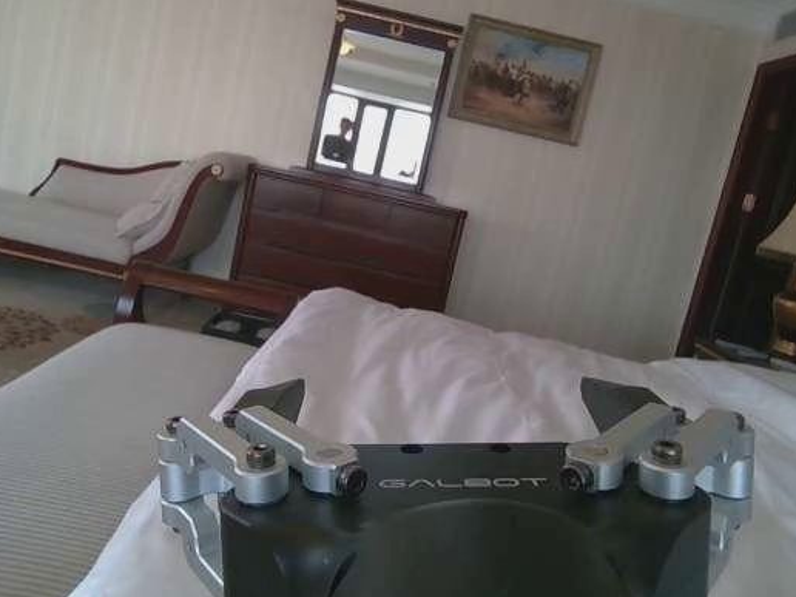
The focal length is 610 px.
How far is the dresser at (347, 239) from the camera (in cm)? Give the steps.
Physical size ≈ 113.2 cm
Edge pixels: (241, 219), (453, 259)
Size in the image = sqrt((453 - 241)^2 + (259 - 219)^2) = 216 px
Depth = focal length * physical size / size in the image = 610 * 113.2 / 216 = 319.7 cm
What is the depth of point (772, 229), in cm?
355.7
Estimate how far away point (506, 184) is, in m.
3.71
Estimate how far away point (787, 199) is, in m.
3.51
